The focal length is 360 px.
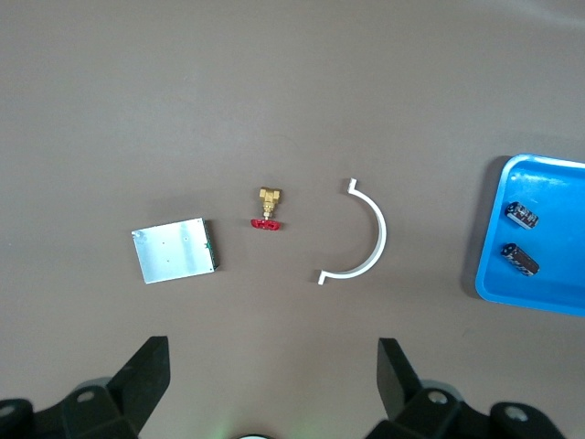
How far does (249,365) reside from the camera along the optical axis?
0.690m

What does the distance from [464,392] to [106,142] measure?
2.714ft

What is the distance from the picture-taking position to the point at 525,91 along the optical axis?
23.80 inches

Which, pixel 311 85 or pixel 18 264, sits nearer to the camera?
pixel 311 85

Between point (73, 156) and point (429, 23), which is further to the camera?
point (73, 156)

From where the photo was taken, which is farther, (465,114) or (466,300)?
(466,300)

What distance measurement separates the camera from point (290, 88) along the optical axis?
614mm

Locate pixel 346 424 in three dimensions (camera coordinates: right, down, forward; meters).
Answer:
(0.103, 0.403, 0.704)

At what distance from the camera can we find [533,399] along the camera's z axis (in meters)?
0.687

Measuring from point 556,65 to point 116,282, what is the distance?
87.5cm

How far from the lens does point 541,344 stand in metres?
0.669

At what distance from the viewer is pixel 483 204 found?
63.3 cm

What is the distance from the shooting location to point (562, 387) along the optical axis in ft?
2.236

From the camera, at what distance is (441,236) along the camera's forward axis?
643mm

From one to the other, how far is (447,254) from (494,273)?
0.313ft

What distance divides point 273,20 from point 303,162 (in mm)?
244

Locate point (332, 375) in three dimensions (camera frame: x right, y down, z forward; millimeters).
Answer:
(72, 297, 689)

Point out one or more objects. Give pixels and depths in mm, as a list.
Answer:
- tray (548,275): 645 mm
